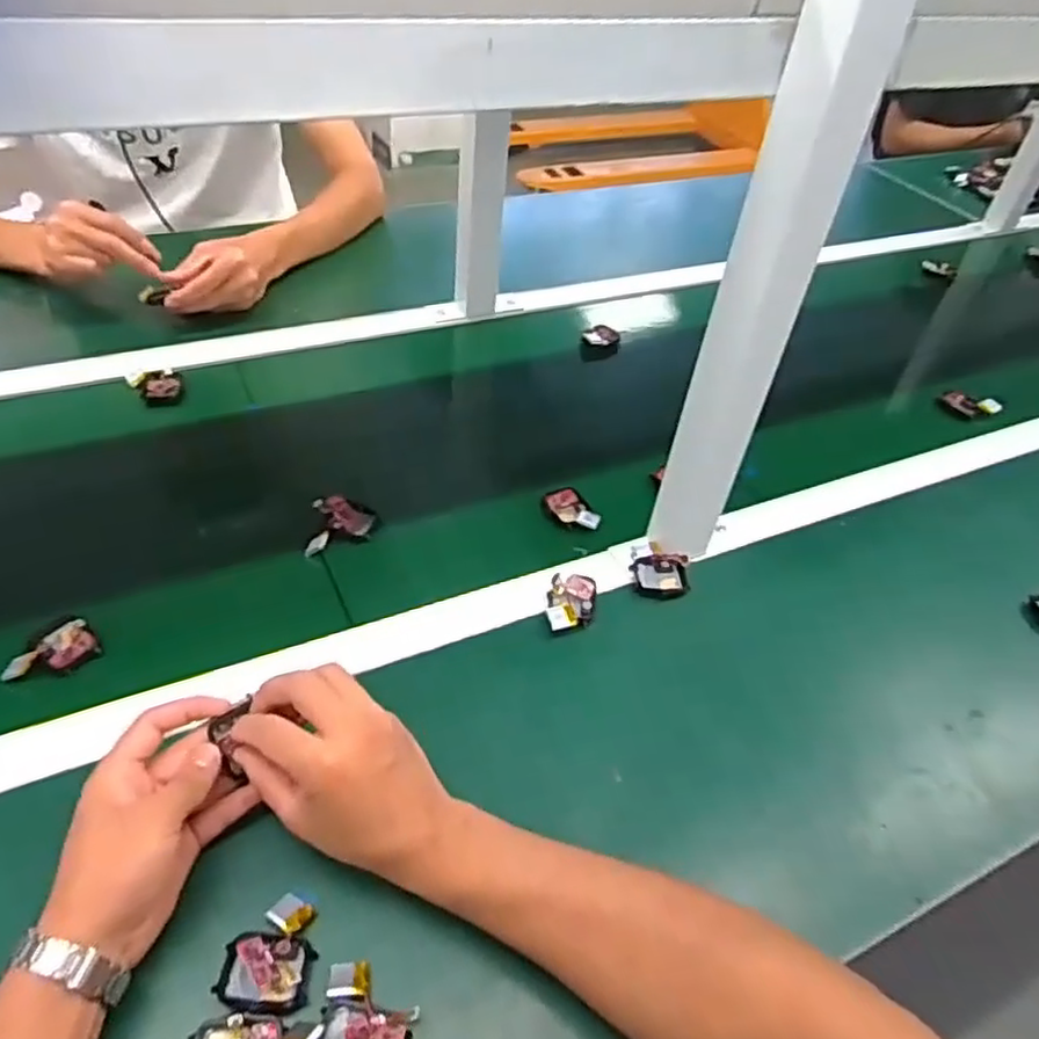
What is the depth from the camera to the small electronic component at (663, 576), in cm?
64.6
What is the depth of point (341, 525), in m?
0.642
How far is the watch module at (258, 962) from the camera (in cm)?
42.3
